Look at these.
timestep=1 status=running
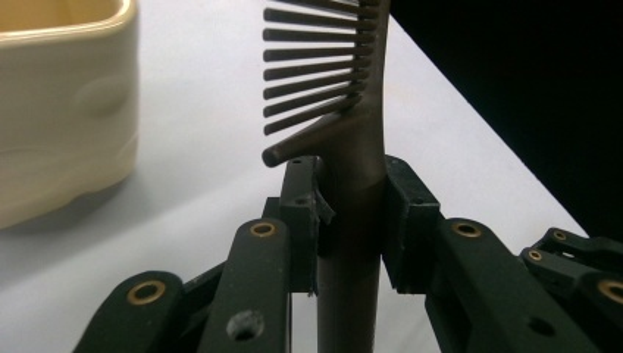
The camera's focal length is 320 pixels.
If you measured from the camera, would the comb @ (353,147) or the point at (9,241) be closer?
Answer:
the comb @ (353,147)
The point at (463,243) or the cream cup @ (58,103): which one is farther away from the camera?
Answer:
the cream cup @ (58,103)
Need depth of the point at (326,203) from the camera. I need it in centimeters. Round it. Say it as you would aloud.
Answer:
nine centimetres
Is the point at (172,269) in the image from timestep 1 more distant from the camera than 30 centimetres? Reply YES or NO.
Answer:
NO
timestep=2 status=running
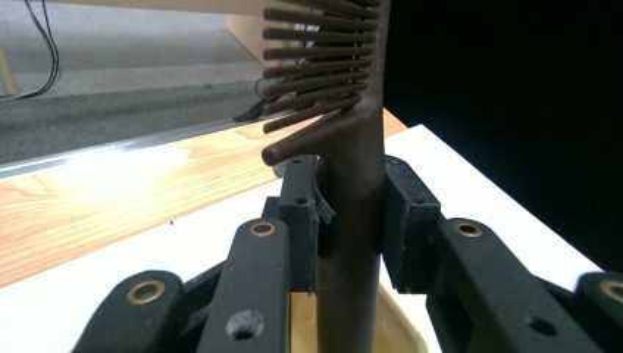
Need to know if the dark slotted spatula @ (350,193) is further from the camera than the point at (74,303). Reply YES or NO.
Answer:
NO
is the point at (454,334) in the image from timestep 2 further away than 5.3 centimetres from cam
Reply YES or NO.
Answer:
YES
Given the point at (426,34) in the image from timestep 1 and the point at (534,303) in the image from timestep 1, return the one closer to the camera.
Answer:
the point at (534,303) in the image from timestep 1
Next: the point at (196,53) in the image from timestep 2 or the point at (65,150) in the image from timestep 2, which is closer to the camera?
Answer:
the point at (65,150) in the image from timestep 2
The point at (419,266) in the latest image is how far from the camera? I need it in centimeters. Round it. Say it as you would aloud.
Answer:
eight centimetres
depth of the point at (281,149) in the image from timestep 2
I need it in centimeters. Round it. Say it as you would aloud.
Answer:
seven centimetres
